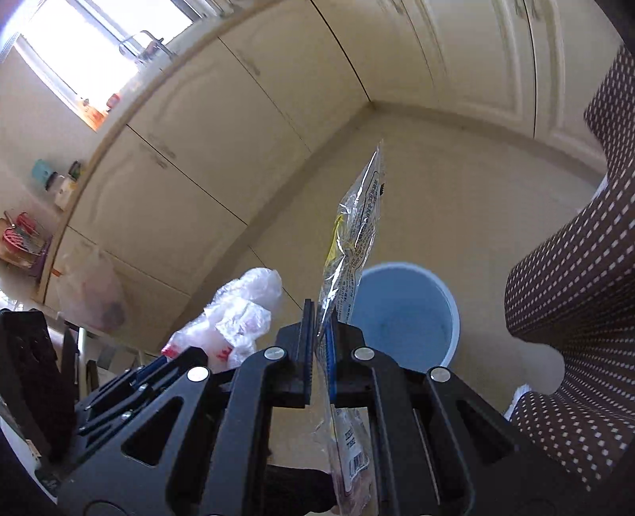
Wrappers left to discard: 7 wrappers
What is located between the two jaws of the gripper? A shiny, clear plastic wrapper is between the jaws of the gripper.
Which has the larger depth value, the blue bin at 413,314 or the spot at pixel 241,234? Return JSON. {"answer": "spot at pixel 241,234"}
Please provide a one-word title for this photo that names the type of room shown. Kitchen
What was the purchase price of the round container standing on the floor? The photo cannot show that.
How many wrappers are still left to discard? 7 wrappers
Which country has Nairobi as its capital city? Kenya
